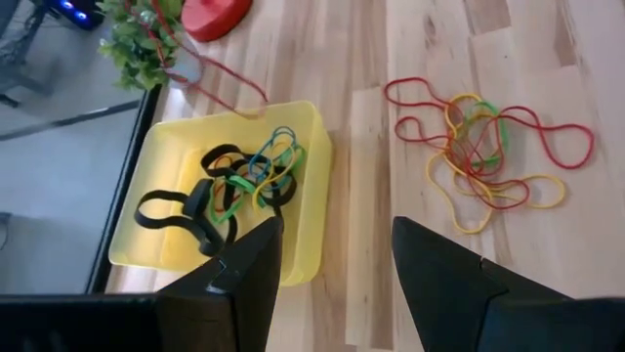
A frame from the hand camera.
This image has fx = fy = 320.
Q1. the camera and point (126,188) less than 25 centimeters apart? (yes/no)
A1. No.

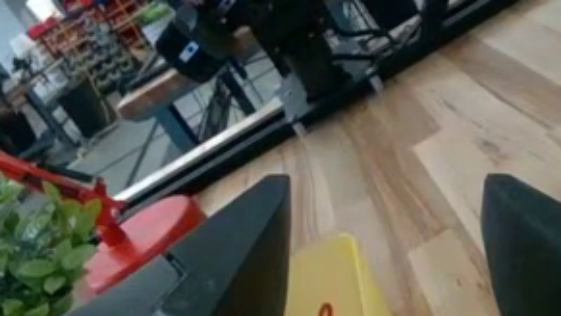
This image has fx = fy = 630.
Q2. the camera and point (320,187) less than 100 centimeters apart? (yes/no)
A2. Yes.

